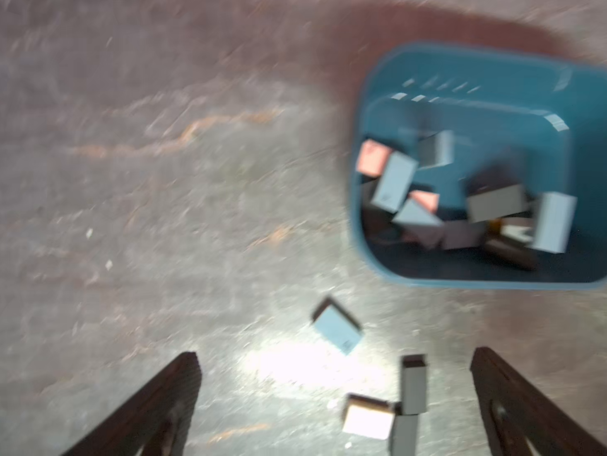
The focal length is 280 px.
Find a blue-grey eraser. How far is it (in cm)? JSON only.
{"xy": [334, 325], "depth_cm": 25.7}
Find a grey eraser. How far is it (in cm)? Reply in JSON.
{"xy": [499, 202], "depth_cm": 24.9}
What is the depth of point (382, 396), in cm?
27.6
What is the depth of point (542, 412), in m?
0.066
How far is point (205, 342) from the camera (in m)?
0.252
